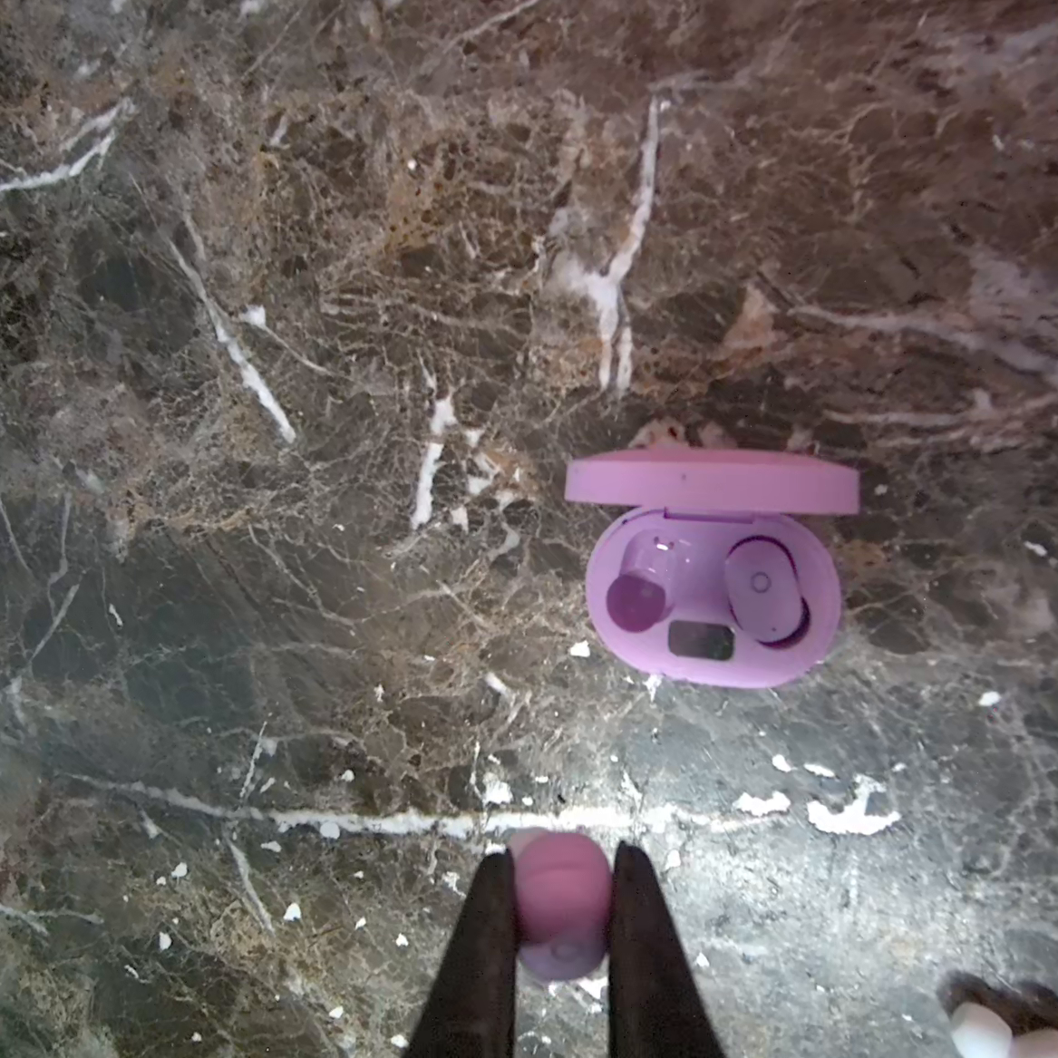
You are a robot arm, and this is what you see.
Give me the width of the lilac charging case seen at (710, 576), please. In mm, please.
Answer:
58 mm
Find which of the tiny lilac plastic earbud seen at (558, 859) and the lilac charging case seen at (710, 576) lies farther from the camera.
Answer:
the lilac charging case
